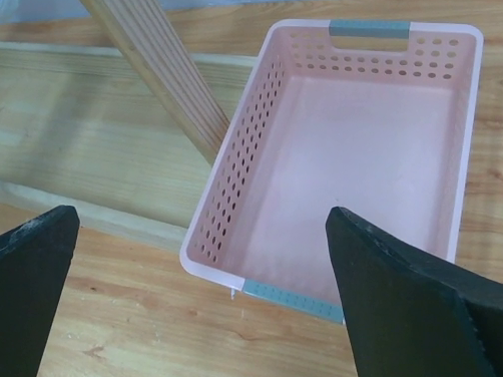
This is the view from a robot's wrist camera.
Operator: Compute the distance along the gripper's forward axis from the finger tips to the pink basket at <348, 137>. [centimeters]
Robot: The pink basket at <348, 137> is 24.4 centimeters ahead.
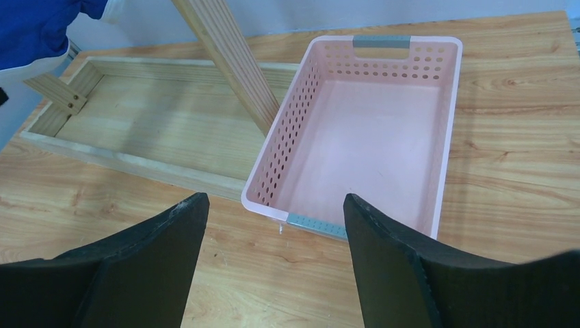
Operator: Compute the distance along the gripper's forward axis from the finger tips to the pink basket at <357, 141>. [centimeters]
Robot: The pink basket at <357, 141> is 22.3 centimeters ahead.
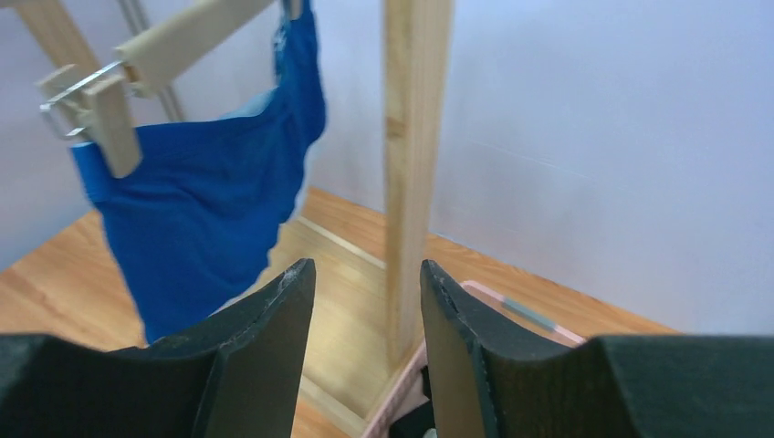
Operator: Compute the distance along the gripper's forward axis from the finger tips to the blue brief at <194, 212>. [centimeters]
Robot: The blue brief at <194, 212> is 10.7 centimeters ahead.
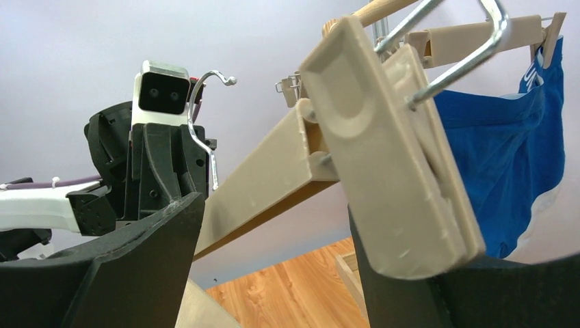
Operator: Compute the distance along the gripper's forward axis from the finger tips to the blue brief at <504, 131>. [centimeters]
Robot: The blue brief at <504, 131> is 10.4 centimeters ahead.
